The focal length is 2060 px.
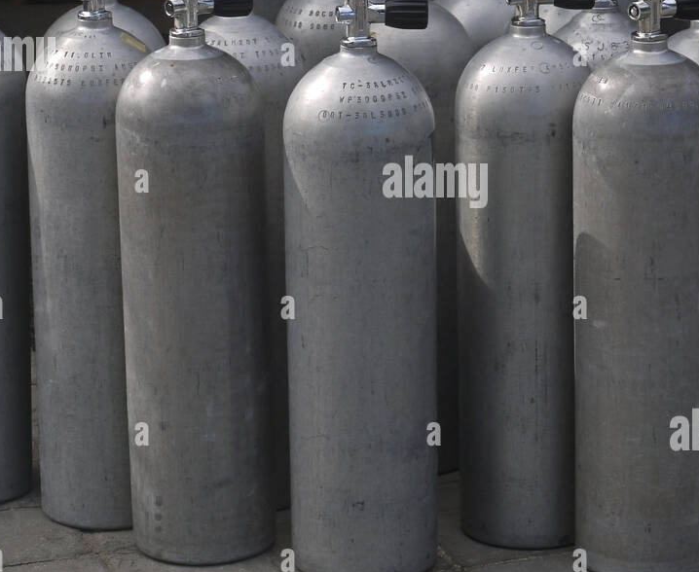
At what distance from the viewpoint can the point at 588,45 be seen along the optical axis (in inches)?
168

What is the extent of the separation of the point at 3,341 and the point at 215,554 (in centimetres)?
70

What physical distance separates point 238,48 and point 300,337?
0.69m

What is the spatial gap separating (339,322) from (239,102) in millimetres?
474

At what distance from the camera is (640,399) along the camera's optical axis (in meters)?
4.00

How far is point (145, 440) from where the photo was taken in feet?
13.8

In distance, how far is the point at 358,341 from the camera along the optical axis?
3986 mm

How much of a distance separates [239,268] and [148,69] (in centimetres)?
44

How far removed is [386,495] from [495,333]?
0.40m

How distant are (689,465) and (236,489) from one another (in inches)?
36.1

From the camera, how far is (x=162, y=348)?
13.5 feet

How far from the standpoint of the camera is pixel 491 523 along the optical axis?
14.1 ft

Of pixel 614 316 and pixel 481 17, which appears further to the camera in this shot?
pixel 481 17

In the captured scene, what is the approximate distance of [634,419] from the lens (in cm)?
402

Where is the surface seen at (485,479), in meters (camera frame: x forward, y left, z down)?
(4.30, -0.28, 0.40)

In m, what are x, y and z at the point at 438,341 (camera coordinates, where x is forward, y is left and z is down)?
(4.56, -0.20, 0.12)

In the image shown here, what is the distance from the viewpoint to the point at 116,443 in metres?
4.37

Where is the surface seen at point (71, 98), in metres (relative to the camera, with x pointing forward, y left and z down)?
(4.17, 0.56, -0.38)

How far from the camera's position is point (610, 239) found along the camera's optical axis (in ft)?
13.0
